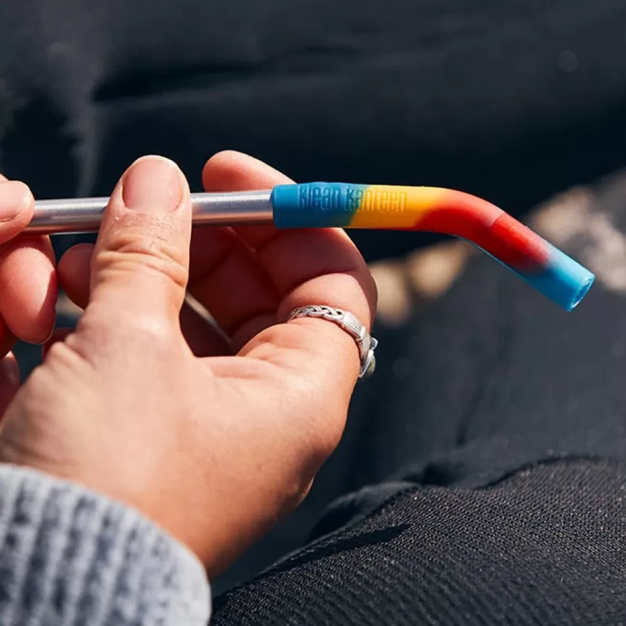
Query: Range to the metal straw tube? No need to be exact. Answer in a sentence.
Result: It's about 26 cm away.
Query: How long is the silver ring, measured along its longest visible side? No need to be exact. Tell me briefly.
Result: Around 2 cm, longest side.
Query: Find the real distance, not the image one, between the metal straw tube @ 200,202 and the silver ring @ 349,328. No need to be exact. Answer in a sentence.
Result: They're about 5 cm apart.
